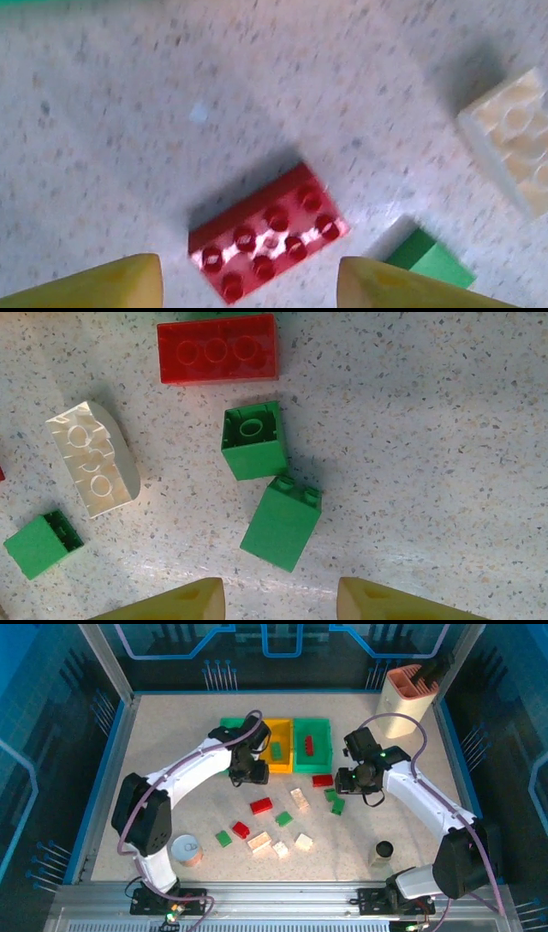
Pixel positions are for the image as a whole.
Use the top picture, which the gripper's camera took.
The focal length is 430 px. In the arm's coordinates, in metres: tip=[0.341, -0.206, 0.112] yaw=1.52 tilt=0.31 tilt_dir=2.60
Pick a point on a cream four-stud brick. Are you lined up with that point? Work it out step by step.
Cream four-stud brick: pixel (524, 146)
Going straight down, the gripper lands at: (216, 153)
Gap right in the image ~ 0.130 m
Gap up in the image ~ 0.005 m
Image right, in the arm's axes = (cos(yaw), sin(yaw)) = (cos(1.52), sin(1.52)) = (0.051, 0.999)
Image up, in the arm's axes = (-sin(yaw), cos(yaw)) = (-0.999, 0.051)
Move = gap right * image right + gap up * image up = 0.130 * (0.051, 0.999) + 0.005 * (-0.999, 0.051) = (0.002, 0.130) m
Goal = tip + move = (0.341, -0.206) + (0.002, 0.130) = (0.343, -0.076) m
Distance to move = sqrt(0.002**2 + 0.130**2) = 0.130 m
Lined up (within 0.02 m)? 0.130 >= 0.02, so no
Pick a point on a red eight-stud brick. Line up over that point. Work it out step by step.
Red eight-stud brick: pixel (269, 232)
Going straight down, the gripper lands at: (216, 153)
Gap right in the image ~ 0.021 m
Gap up in the image ~ -0.030 m
Image right, in the arm's axes = (cos(yaw), sin(yaw)) = (cos(1.52), sin(1.52)) = (0.051, 0.999)
Image up, in the arm's axes = (-sin(yaw), cos(yaw)) = (-0.999, 0.051)
Move = gap right * image right + gap up * image up = 0.021 * (0.051, 0.999) + (-0.030) * (-0.999, 0.051) = (0.031, 0.019) m
Goal = tip + move = (0.341, -0.206) + (0.031, 0.019) = (0.372, -0.187) m
Distance to move = sqrt(0.031**2 + 0.019**2) = 0.036 m
Lined up before moving (within 0.02 m)? 0.036 >= 0.02, so no
